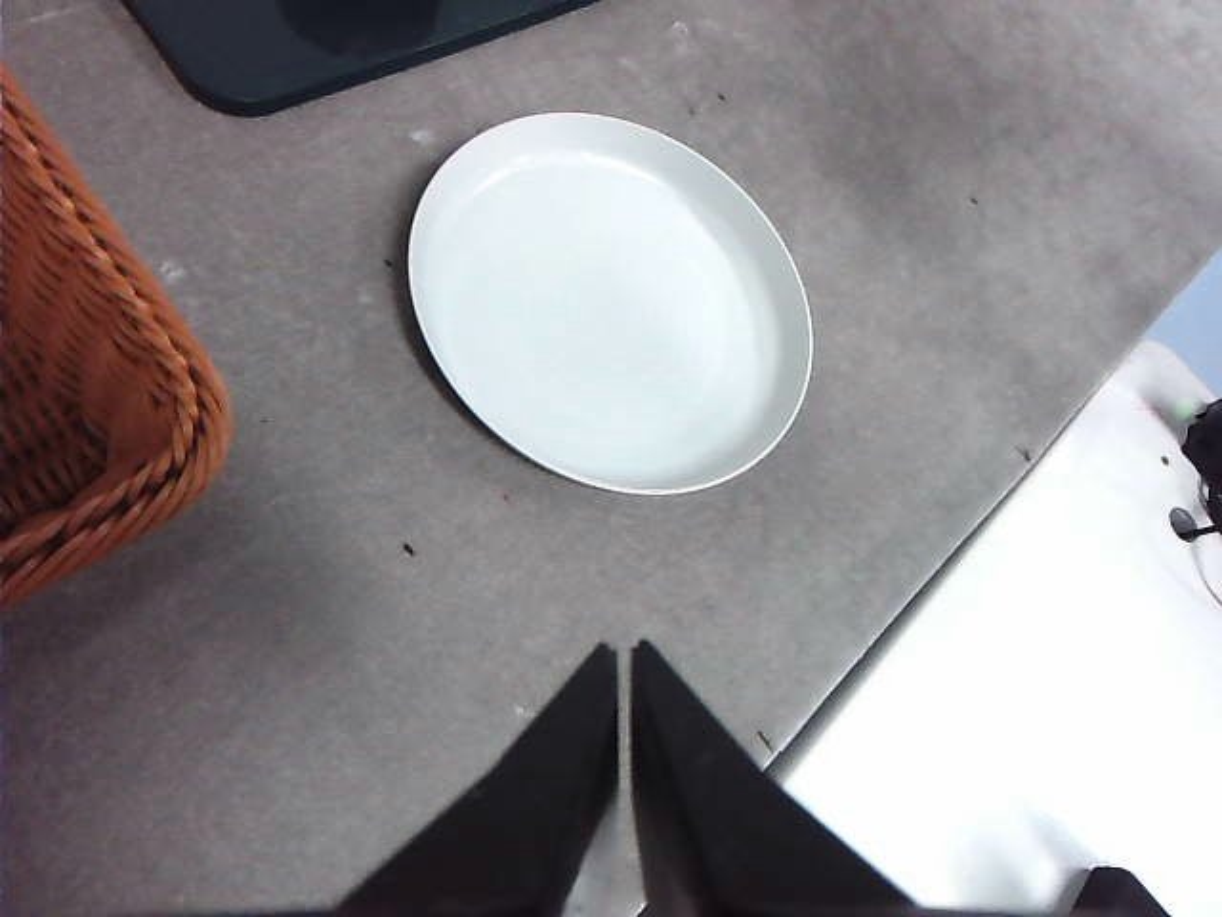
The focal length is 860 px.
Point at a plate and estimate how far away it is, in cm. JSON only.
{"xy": [608, 297], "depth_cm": 39.4}
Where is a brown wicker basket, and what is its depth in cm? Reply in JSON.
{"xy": [117, 428], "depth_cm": 27.7}
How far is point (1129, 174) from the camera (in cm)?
58.9
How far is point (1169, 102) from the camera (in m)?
0.644
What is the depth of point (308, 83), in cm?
37.2
